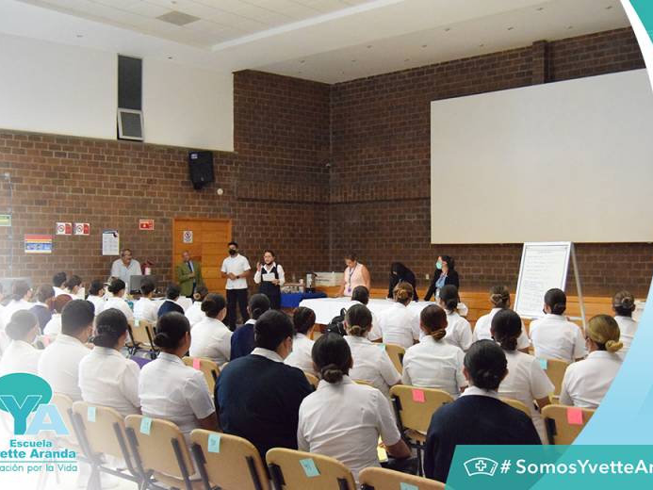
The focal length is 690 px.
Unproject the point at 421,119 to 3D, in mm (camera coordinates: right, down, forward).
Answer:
(1864, -2463, 13551)

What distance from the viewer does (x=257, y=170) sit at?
13.8 m

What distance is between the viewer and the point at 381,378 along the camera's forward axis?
4.46 metres

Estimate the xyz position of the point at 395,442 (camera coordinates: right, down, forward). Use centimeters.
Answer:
(32, 92, 323)

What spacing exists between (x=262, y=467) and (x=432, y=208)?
1047 centimetres

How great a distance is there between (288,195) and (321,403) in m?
11.3

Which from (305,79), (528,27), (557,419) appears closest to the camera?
(557,419)

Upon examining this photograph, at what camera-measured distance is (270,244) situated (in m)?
14.0

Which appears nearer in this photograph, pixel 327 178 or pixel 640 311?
pixel 640 311

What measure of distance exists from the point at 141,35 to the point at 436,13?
4.47 metres

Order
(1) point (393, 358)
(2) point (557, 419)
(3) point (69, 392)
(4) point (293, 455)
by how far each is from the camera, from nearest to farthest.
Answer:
(4) point (293, 455) < (2) point (557, 419) < (3) point (69, 392) < (1) point (393, 358)

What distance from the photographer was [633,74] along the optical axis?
10518 millimetres

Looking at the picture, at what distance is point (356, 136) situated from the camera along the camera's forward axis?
1464cm

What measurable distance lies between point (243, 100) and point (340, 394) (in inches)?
437

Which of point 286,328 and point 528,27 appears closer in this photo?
point 286,328

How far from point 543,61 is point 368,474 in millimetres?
10578

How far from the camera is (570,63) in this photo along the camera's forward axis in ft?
38.0

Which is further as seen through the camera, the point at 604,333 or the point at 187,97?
the point at 187,97

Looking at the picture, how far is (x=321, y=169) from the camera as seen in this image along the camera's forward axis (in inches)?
591

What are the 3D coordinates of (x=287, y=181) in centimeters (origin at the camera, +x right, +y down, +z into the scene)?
(-79, -131, 1431)

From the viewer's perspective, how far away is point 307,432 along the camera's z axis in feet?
10.4

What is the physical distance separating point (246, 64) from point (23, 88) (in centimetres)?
381

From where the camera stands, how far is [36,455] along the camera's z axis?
4107 millimetres
